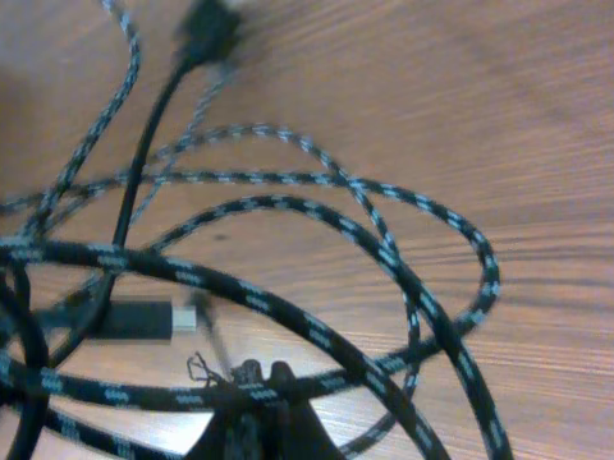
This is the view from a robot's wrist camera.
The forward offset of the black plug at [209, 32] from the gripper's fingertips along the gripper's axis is 27.7 centimeters.
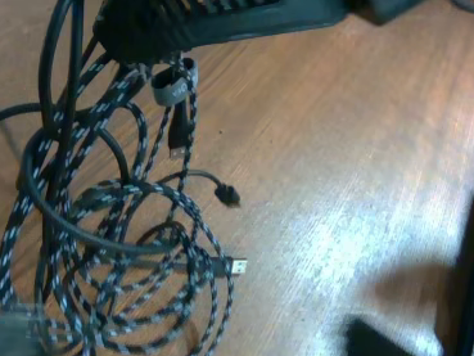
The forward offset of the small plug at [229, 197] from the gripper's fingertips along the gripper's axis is 26.1 centimeters.
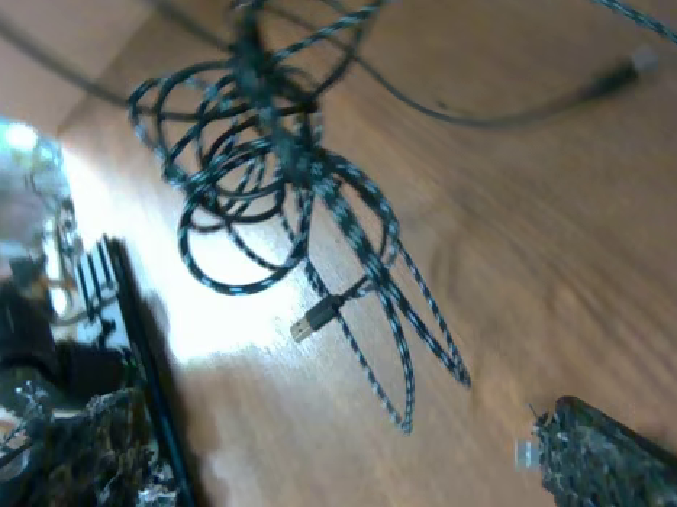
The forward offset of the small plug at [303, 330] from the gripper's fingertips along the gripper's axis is 24.1 centimeters.
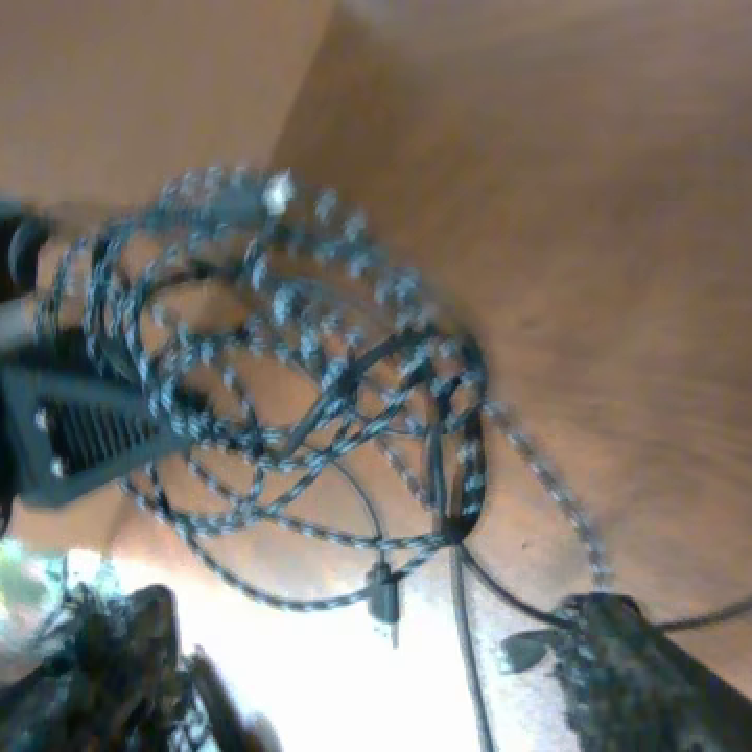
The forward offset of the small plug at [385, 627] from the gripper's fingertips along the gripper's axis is 25.7 centimeters.
